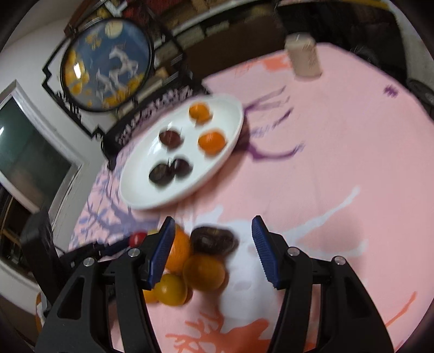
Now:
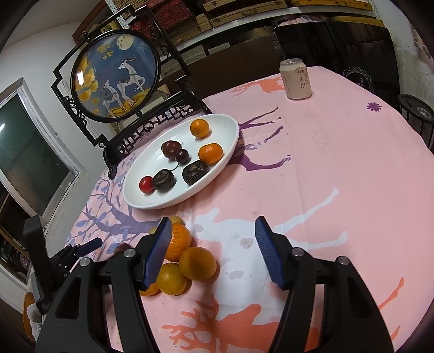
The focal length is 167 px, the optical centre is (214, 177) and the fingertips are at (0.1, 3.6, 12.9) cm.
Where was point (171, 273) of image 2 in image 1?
[172, 284]
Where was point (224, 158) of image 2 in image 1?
[227, 147]
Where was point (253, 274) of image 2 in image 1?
[261, 285]
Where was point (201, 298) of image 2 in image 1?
[206, 309]
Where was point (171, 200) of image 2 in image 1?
[169, 199]
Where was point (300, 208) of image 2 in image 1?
[315, 207]
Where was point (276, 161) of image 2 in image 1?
[287, 149]
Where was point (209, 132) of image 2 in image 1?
[210, 117]
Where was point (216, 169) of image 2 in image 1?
[219, 160]
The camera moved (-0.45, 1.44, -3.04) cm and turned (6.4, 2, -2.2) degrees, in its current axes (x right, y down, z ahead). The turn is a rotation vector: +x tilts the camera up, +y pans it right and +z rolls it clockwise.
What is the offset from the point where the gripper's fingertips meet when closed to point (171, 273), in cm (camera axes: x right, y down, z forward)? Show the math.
Same point in image 1: (172, 284)
Lens distortion: too large to triangulate
Depth ~ 14.6 cm
Right of the camera ~ -4.4 cm
Down from the camera ~ 9.7 cm
From the fingertips = (right, down, depth) - fingertips = (-4.4, 9.7, 14.6) - (0.1, 3.6, 12.9) = (-4.5, 6.1, 1.7) cm
Would the fingertips close on that exact spot? no
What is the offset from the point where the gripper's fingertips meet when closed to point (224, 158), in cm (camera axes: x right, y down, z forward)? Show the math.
Same point in image 1: (227, 147)
Lens distortion: small
With the camera's turn undone = (227, 147) rotated by (-6.4, -2, 2.2) degrees = (222, 166)
Disparity in y = 166 - 158 = 8 px, too small to triangulate
Depth ~ 22.1 cm
Right of the camera = (x - centre x) * depth / focal length = (224 - 214) * 22.1 / 167 = 1.3 cm
Down from the camera = (y - centre y) * depth / focal length = (158 - 177) * 22.1 / 167 = -2.5 cm
From the fingertips = (right, down, depth) - fingertips = (1.3, -2.5, 22.1) - (0.1, 3.6, 12.9) = (1.2, -6.1, 9.2) cm
Would the fingertips close on that exact spot? no
